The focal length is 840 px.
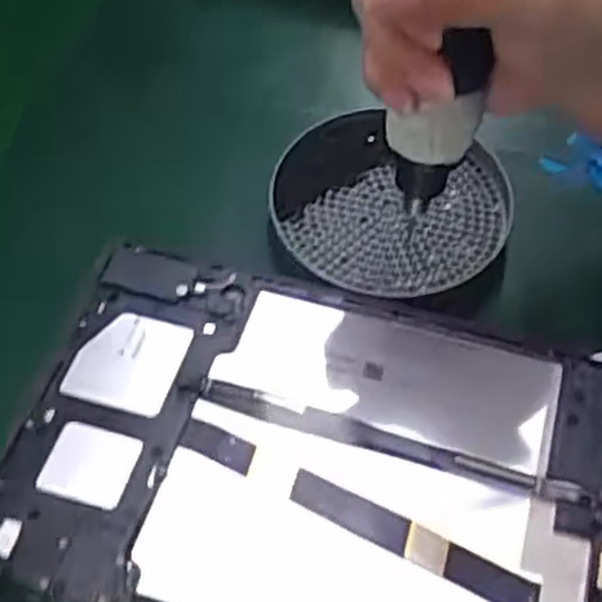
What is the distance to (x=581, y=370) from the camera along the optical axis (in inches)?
13.24

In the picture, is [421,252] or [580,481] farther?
[421,252]

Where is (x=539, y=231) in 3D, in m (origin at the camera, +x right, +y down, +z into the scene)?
(0.121, -0.035, 0.417)

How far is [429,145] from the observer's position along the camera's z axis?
30.1 cm

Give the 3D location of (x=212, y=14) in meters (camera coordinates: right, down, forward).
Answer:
(-0.051, -0.166, 0.489)

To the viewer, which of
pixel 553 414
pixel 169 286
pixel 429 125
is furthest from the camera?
pixel 169 286

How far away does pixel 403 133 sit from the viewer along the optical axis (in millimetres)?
299

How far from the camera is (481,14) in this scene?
9.82 inches

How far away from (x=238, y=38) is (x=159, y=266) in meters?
0.186

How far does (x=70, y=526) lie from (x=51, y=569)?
0.61 inches

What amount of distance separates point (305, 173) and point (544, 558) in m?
0.212

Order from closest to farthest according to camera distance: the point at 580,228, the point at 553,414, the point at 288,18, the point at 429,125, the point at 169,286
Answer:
the point at 429,125, the point at 553,414, the point at 169,286, the point at 580,228, the point at 288,18

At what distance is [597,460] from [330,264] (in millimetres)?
149

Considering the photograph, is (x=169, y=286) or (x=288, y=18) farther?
(x=288, y=18)

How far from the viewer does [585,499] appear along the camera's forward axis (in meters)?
0.308

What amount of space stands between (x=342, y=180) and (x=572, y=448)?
17.6 cm

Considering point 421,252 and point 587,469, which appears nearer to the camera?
point 587,469

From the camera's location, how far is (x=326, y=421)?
0.326 m

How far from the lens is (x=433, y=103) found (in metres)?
0.288

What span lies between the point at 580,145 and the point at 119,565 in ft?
0.799

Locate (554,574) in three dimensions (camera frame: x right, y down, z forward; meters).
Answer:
(0.091, 0.099, 0.296)

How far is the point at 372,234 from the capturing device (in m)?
0.402

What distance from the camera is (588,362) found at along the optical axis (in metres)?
0.342
